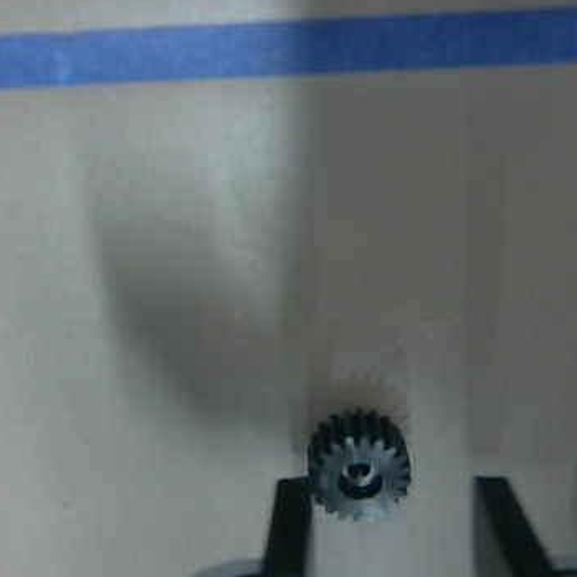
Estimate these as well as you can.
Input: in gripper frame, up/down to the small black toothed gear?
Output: 17 millimetres up
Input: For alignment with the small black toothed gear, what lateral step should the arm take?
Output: 7 millimetres left
